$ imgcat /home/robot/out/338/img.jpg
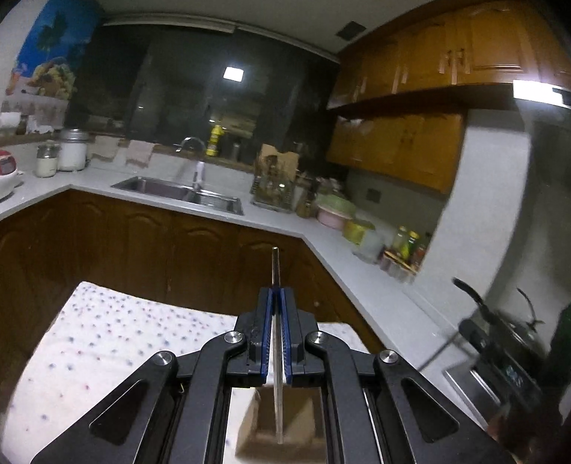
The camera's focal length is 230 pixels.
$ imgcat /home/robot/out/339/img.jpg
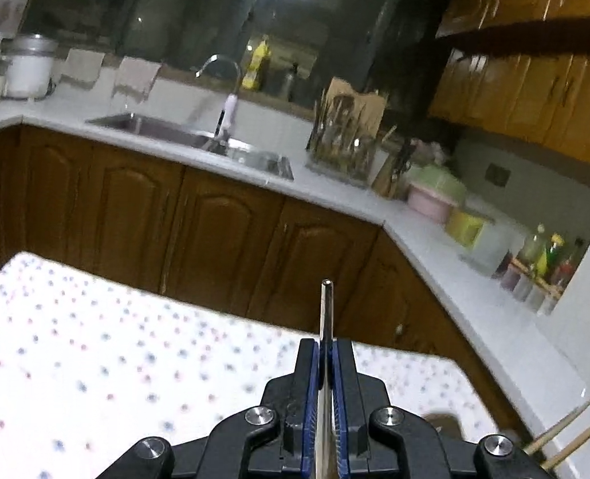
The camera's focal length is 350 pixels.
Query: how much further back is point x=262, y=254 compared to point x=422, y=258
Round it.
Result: From the camera, point x=262, y=254 is more distant than point x=422, y=258 by 31 cm.
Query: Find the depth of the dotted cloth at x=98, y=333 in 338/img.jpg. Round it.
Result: The camera sees the dotted cloth at x=98, y=333 in 338/img.jpg at a depth of 31 cm.
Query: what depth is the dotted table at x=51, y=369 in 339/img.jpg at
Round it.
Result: The dotted table at x=51, y=369 in 339/img.jpg appears at a camera distance of 29 cm.
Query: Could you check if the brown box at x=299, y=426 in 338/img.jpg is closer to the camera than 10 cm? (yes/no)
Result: no
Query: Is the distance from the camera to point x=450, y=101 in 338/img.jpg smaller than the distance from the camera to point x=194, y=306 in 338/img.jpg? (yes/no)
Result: yes
